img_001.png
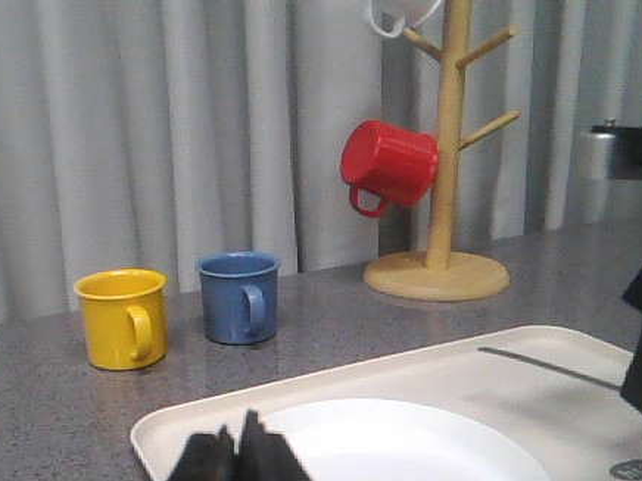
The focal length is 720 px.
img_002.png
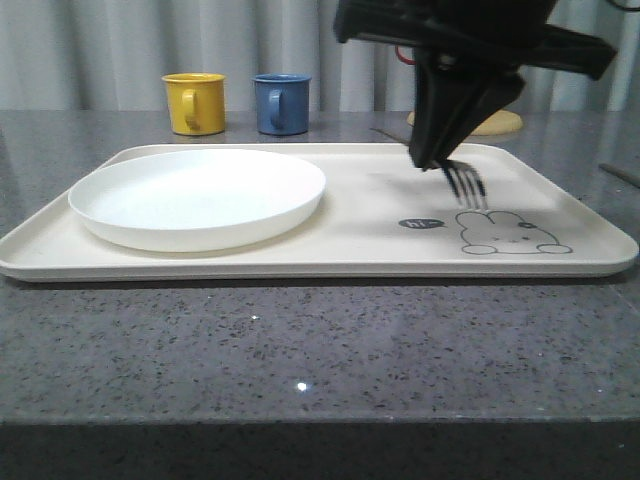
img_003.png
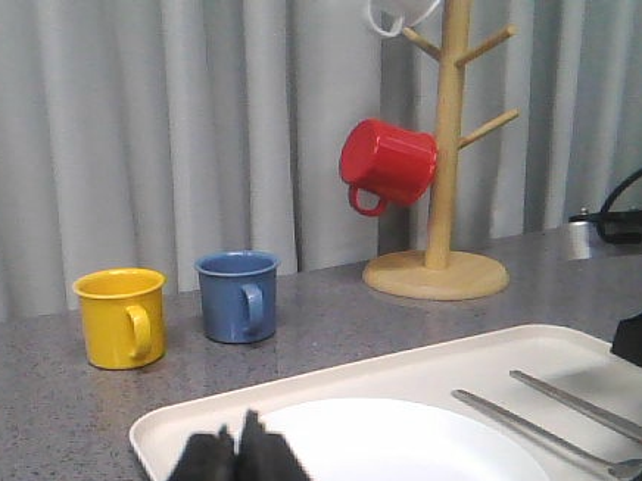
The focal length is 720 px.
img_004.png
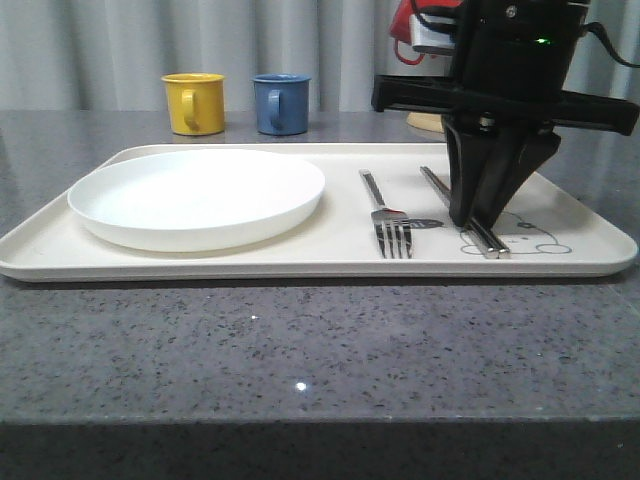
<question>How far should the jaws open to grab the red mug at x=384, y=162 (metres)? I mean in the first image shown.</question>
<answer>about 0.094 m</answer>
